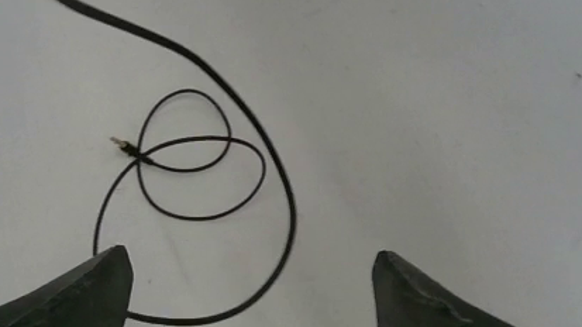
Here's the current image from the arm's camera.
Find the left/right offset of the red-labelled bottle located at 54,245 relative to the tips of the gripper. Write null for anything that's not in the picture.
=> null
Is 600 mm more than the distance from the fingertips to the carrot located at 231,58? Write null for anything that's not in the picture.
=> null
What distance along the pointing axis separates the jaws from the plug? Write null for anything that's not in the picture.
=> 182 mm
